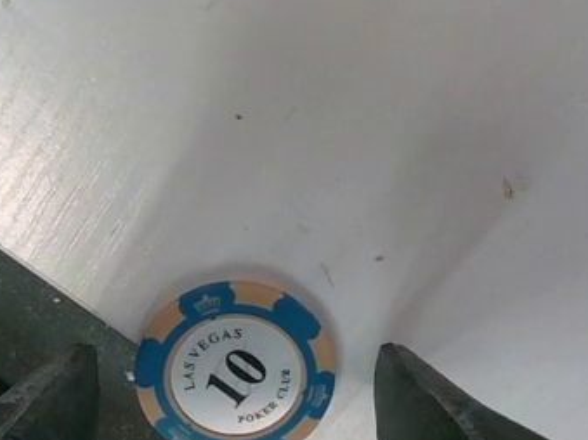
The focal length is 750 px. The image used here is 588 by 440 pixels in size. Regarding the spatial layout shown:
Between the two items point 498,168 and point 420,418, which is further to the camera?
point 498,168

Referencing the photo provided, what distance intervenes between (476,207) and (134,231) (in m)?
0.07

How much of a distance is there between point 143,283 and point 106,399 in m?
0.03

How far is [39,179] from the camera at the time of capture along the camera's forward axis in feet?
0.45

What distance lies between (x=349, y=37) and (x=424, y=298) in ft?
0.17

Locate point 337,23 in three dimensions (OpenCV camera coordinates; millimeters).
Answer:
(7, -34, 133)

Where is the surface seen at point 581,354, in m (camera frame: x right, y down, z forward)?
(0.058, 0.028, 0.154)

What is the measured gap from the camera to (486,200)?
0.14 m

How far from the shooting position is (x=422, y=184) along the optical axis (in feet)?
0.47

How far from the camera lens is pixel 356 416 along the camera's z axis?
15.5 cm

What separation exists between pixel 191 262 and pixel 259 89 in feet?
0.12

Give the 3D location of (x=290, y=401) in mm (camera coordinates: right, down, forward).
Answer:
(-1, 37, 149)

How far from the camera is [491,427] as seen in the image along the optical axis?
10.0 cm

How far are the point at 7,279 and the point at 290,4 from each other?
79mm

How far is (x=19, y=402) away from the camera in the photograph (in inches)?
4.11

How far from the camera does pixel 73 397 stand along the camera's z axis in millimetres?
121

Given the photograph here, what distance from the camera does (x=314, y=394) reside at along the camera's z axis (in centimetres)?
14.9

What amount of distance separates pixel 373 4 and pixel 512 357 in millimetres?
75

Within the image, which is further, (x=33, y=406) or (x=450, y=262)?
(x=450, y=262)

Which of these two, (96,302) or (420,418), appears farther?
(96,302)

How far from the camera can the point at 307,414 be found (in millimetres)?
150
